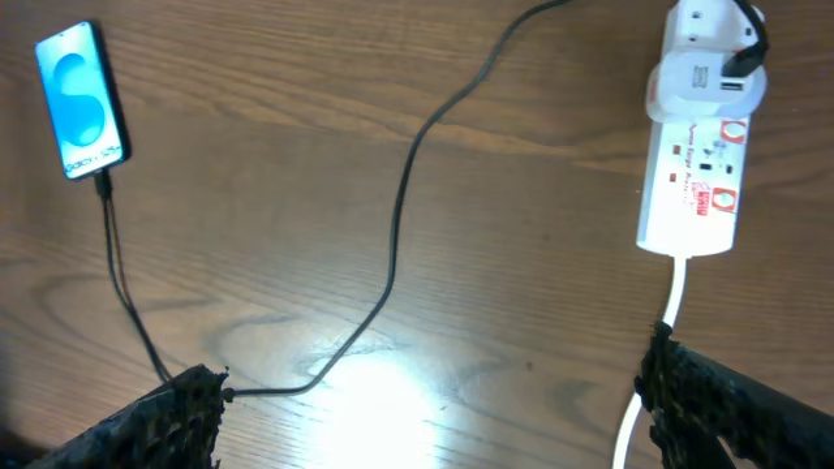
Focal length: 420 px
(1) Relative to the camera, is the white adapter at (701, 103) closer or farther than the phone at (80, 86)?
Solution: closer
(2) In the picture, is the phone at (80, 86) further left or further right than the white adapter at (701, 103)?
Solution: left
